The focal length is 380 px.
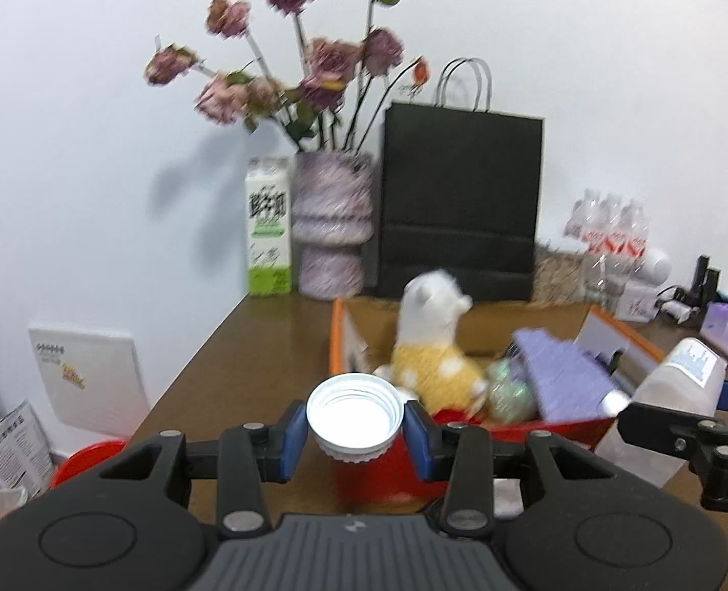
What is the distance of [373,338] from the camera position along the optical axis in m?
0.441

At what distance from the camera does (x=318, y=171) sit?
559mm

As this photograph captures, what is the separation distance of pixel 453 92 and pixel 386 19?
0.192m

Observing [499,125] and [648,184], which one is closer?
[499,125]

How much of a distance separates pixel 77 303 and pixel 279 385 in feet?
2.496

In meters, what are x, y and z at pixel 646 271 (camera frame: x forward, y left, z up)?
(0.655, -0.603, 0.059)

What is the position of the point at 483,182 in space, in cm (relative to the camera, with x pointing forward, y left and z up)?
(56.8, -18.9, 18.0)

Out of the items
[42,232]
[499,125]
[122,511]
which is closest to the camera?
[122,511]

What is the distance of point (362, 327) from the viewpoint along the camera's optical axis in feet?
1.430

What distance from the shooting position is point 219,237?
2.371 ft

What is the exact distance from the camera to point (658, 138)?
2.005 feet

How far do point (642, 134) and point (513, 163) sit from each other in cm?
40.1

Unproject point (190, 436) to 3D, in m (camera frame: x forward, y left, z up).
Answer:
(0.294, 0.151, -0.122)

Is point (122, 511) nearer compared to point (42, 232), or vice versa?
point (122, 511)

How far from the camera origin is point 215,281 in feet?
2.467

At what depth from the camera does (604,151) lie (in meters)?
0.636

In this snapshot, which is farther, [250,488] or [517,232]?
[517,232]

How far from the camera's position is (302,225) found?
0.598 metres

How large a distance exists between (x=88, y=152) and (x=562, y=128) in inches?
39.89

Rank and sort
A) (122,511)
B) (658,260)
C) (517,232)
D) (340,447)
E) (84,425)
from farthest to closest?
(84,425) → (658,260) → (517,232) → (340,447) → (122,511)

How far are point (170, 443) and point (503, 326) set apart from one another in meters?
0.421

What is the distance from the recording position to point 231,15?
407 mm

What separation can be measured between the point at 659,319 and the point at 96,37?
1.378 meters
